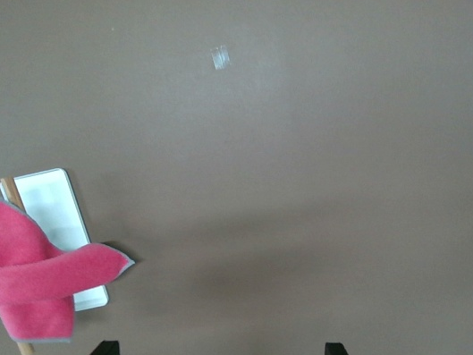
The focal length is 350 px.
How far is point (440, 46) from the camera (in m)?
0.52
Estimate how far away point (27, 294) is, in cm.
44.8
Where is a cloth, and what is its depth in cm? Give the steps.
Location: (31, 278)
Endpoints: (9, 334), (49, 242)
Span in pixels = √((49 - 9)² + (334 - 242)²) = 100 px
Actual span ≈ 13.1 cm
Depth = focal length × actual span / span in pixels = 350 × 13.1 / 100 = 45.9 cm
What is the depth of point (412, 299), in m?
0.61
